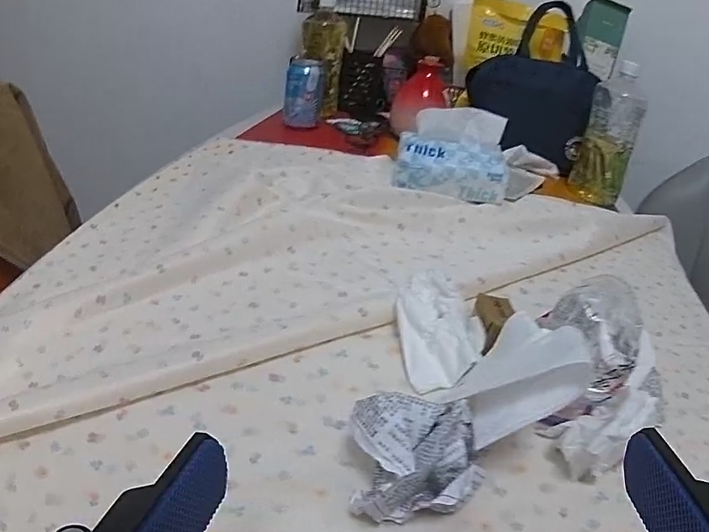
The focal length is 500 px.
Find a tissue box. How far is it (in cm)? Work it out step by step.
Location: (470, 171)
Endpoints: (397, 158), (506, 176)
Apparent size = sqrt((506 - 397)^2 + (176 - 158)^2) = 110 px
Real size: about 13.5 cm
Distance = focal length * real size / apparent size = 500 * 13.5 / 110 = 61.4 cm
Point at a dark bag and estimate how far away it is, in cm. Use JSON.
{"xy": [546, 101], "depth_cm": 75.1}
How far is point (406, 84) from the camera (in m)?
0.78
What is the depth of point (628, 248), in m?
0.62
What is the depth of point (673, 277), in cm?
57.2
